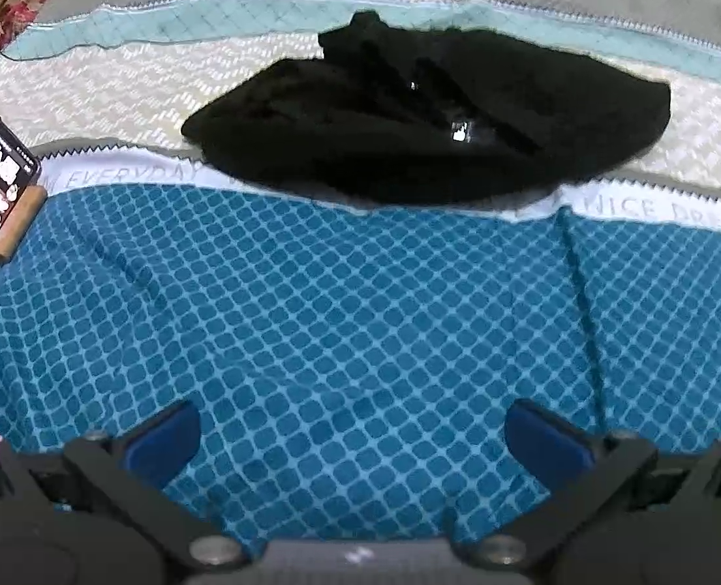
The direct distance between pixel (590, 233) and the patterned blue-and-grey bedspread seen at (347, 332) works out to 0.180 m.
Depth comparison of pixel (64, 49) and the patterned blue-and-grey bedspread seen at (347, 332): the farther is pixel (64, 49).
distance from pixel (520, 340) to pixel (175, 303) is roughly 0.195 m
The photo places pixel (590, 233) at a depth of 0.305 m.
